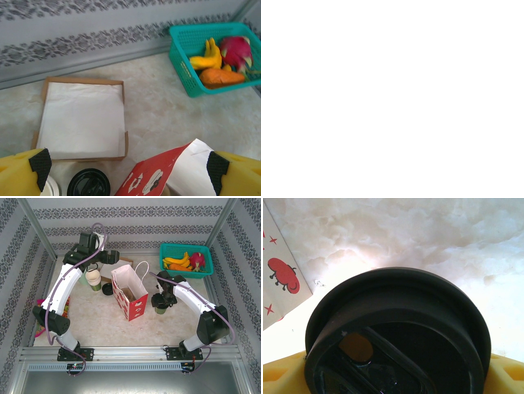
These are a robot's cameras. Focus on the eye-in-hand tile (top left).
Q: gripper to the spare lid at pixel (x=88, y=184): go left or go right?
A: Left, judging by the image.
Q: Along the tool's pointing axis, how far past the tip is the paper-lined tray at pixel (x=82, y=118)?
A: Close to 275 mm.
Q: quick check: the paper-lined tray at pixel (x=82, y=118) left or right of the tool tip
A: Looks like left.
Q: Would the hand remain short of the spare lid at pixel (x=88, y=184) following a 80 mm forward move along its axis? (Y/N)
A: Y.
